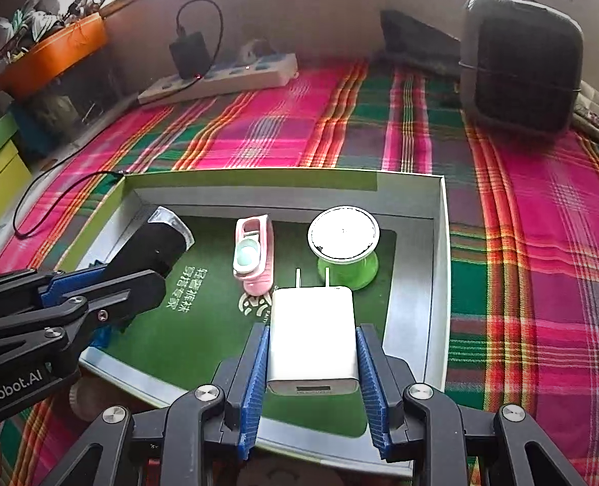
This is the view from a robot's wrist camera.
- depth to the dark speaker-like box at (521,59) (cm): 18.0
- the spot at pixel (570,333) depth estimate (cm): 12.1
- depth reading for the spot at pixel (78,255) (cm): 19.5
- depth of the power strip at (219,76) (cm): 38.8
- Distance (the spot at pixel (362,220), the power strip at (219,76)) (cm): 35.5
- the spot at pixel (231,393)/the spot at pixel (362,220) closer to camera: spot at pixel (231,393)
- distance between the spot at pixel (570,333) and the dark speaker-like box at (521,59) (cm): 21.6
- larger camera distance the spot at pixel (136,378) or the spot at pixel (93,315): spot at pixel (136,378)
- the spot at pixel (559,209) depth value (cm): 17.5
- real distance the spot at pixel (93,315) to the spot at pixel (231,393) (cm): 7.3
